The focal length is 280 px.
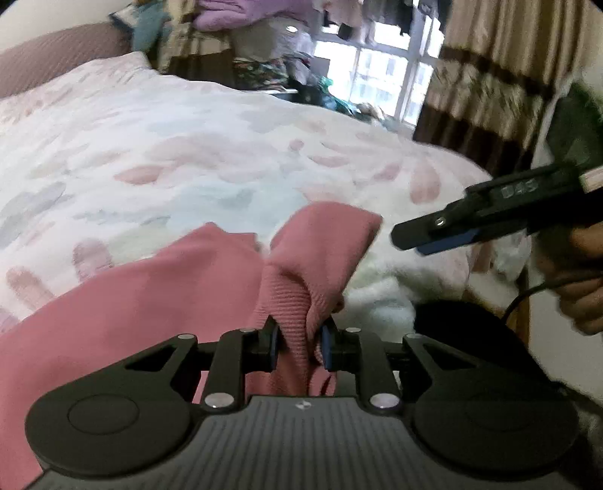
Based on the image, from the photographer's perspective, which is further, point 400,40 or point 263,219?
point 400,40

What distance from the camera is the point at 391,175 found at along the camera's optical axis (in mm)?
478

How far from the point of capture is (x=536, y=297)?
3.154 feet

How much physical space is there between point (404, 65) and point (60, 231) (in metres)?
2.792

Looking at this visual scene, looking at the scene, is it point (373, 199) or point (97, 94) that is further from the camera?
point (97, 94)

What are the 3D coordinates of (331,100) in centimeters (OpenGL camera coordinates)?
(21.7, 112.1, -189.8)

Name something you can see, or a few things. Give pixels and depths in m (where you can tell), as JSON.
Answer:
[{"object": "pink ribbed garment", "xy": [151, 302], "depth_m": 0.199}, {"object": "floral fleece blanket", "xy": [189, 151], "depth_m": 0.486}, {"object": "window", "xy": [377, 75]}, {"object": "brown curtain", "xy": [490, 75], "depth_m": 0.697}]

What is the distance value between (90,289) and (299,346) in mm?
198

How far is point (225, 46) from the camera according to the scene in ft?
4.457

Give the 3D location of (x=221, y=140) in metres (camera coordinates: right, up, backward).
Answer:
(-0.170, 0.227, -0.542)

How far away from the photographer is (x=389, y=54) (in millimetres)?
2087

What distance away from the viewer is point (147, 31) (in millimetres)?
1197

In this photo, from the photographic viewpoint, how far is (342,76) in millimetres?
2482

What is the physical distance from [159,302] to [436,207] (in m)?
0.396

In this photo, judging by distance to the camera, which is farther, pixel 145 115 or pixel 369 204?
pixel 145 115

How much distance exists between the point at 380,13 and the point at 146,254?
234.5 centimetres

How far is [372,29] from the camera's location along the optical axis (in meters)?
1.792

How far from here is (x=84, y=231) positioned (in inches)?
10.60
